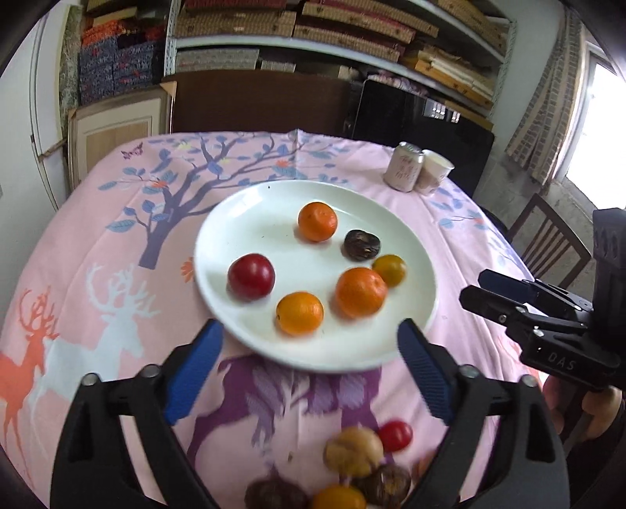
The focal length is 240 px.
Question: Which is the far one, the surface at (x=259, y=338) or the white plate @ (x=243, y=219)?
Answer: The white plate @ (x=243, y=219)

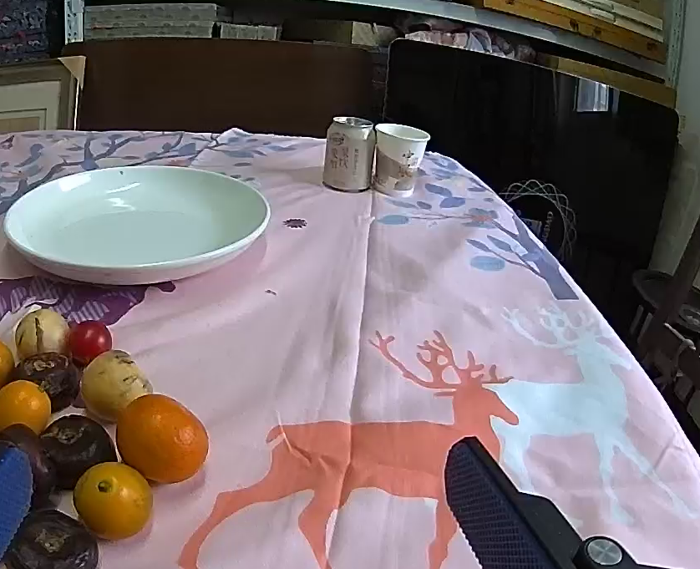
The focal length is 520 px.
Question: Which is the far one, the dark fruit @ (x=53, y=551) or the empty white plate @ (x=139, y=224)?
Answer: The empty white plate

